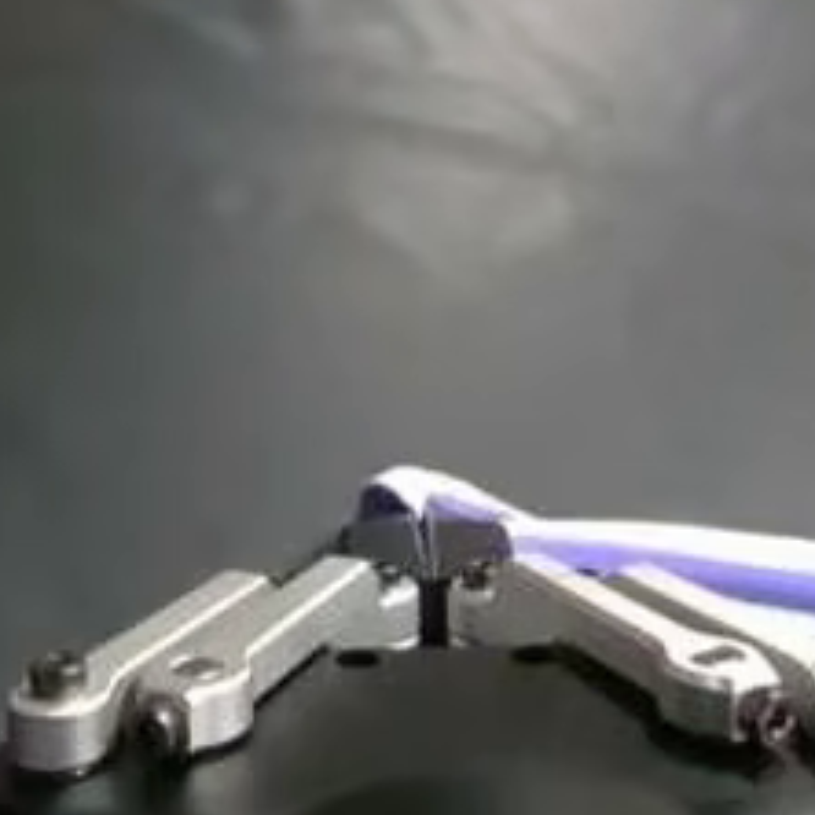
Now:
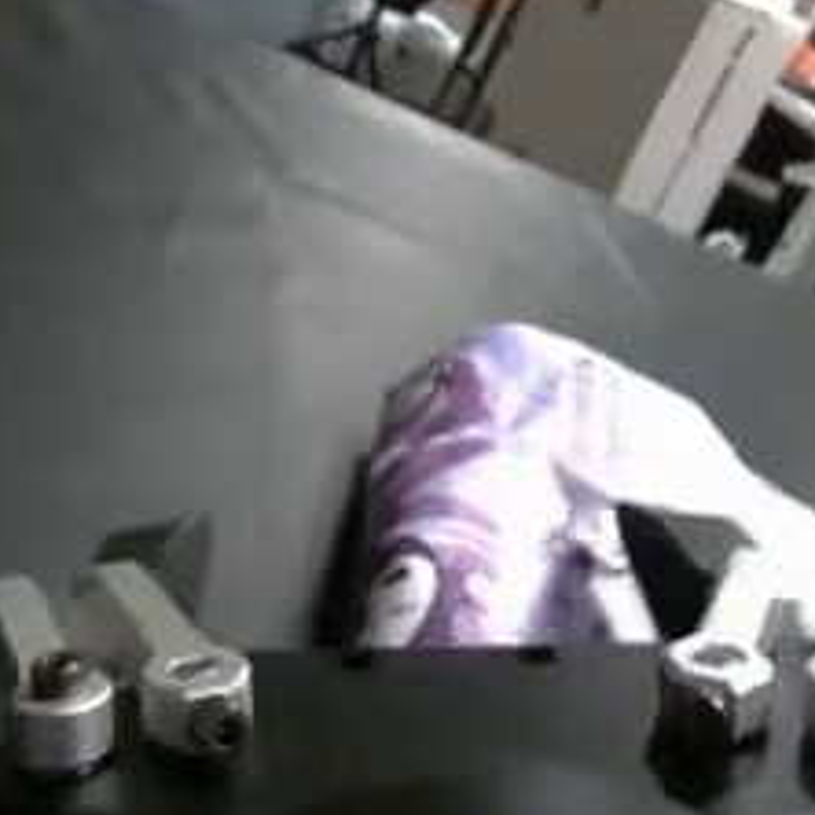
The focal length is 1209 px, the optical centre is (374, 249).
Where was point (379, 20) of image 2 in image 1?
out of view
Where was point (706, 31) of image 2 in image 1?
out of view
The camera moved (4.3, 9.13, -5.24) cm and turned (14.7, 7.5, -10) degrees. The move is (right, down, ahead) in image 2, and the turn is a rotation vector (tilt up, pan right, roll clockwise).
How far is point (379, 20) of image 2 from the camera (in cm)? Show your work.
In image 1: out of view, so can't triangulate
Depth by eye ≈ 373.2 cm
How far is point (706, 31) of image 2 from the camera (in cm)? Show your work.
In image 1: out of view, so can't triangulate
Depth by eye ≈ 128.8 cm
